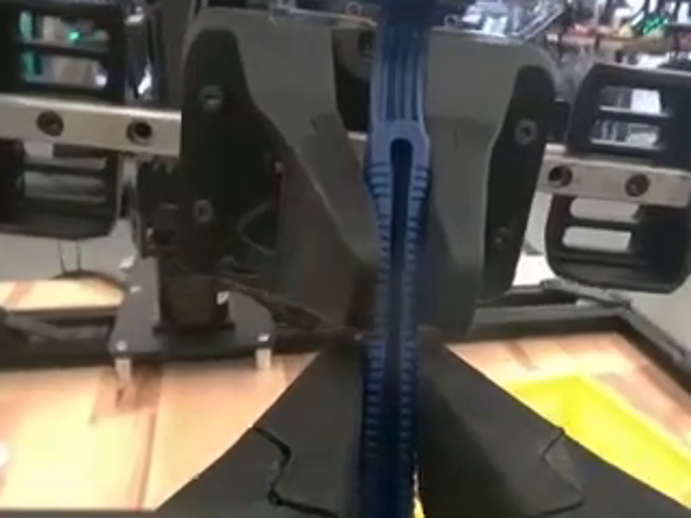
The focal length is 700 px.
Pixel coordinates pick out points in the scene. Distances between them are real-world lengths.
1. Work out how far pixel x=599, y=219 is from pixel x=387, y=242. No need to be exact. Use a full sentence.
A straight line from pixel x=599, y=219 to pixel x=387, y=242 would be 4 in long.
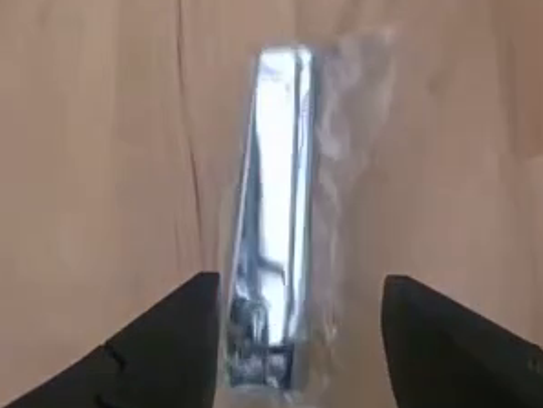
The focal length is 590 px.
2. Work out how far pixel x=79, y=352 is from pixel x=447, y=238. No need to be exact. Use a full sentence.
A straight line from pixel x=79, y=352 to pixel x=447, y=238 would be 3 in long.
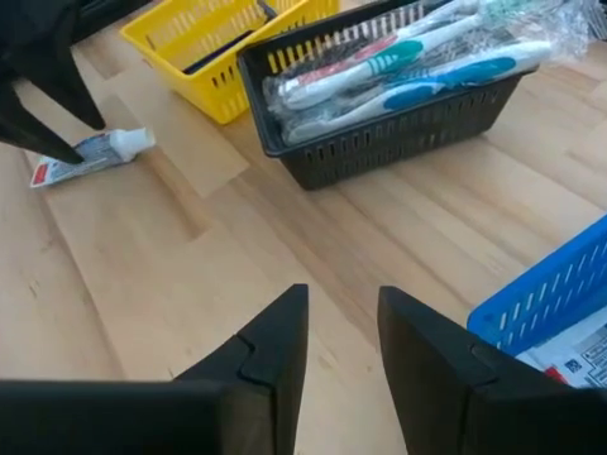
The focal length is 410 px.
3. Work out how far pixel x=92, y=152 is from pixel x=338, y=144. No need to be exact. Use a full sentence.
A straight line from pixel x=92, y=152 to pixel x=338, y=144 would be 8 in long.
